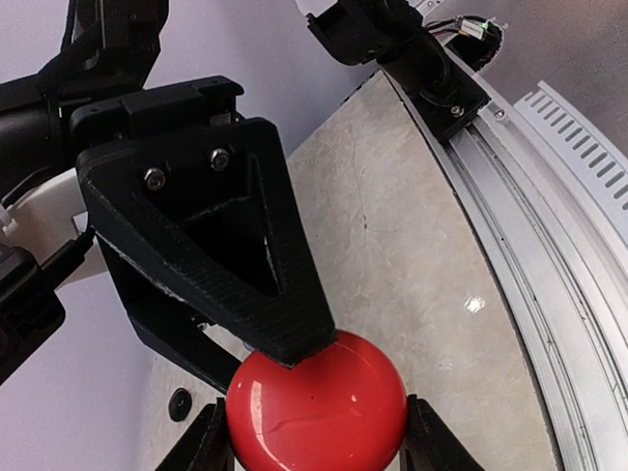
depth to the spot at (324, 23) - 12 in.
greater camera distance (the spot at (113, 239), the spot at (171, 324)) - The spot at (171, 324).
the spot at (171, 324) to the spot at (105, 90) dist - 5 in.
